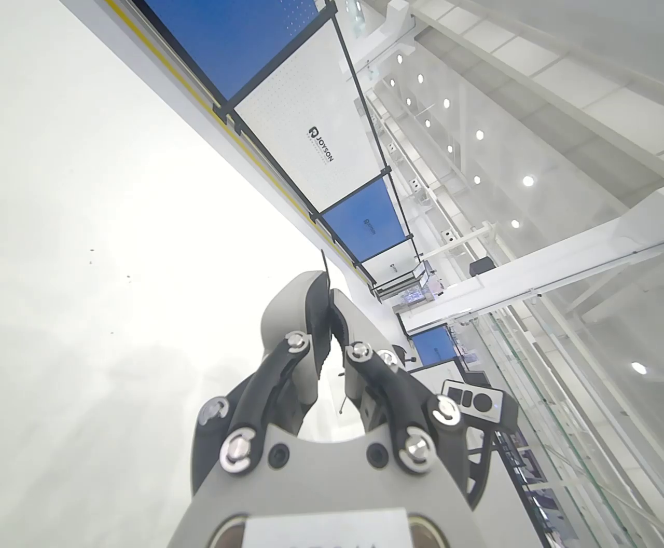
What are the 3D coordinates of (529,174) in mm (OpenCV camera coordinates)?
(3515, -1997, 4019)

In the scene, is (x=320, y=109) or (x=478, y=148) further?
(x=478, y=148)

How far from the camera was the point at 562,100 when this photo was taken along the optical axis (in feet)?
9.56

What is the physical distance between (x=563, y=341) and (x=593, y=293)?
1.06 m

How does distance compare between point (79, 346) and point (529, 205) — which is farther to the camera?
point (529, 205)

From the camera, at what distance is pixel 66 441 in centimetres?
12.3

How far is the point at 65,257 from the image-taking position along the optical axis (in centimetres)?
15.9

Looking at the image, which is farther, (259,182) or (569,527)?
(569,527)

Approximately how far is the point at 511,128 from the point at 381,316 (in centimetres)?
401.2

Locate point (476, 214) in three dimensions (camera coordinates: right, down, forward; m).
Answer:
(3.482, -1.751, 5.456)

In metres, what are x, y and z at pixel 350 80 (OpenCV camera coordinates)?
(0.172, -1.592, 1.767)

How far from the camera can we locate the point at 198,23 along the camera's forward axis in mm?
1418

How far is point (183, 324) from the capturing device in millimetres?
218

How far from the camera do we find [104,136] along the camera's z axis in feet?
0.73

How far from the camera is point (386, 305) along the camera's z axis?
4269 millimetres

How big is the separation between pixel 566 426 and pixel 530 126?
5292 mm

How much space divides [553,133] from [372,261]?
3.44 metres

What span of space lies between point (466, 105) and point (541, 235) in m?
2.94

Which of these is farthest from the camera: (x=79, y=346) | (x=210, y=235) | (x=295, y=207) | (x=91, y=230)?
(x=295, y=207)

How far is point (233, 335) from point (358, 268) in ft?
11.42

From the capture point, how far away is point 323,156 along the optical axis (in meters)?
2.19

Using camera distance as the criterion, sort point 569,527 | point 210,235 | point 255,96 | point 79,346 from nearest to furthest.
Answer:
point 79,346 < point 210,235 < point 255,96 < point 569,527

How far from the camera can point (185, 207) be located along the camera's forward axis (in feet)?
0.93
